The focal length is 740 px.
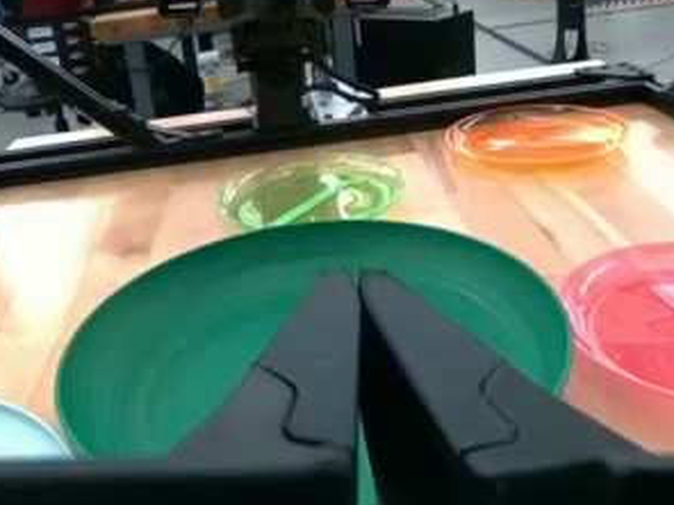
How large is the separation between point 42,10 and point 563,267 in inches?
73.05

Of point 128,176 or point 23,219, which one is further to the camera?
point 128,176

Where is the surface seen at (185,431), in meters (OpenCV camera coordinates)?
(-0.072, 0.084, 0.353)

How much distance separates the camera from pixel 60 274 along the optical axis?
1.753 ft

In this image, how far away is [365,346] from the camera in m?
0.086

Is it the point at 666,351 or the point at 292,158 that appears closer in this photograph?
the point at 666,351

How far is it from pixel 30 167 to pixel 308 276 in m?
0.409

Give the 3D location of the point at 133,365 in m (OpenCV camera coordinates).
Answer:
(-0.106, 0.058, 0.383)

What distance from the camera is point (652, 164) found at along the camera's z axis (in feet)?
1.986

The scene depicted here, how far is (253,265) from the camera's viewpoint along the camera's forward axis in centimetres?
45.6

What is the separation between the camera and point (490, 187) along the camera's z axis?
0.598m

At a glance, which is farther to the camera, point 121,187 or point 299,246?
point 121,187

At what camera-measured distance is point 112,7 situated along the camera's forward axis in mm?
1924

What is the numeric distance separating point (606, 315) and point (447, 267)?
87 mm

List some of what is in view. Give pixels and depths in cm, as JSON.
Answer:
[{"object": "dark green plate", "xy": [210, 333], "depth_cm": 41.8}]

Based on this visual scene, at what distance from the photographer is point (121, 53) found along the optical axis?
6.849ft

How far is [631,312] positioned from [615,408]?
0.082 metres

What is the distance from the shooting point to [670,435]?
0.334 meters
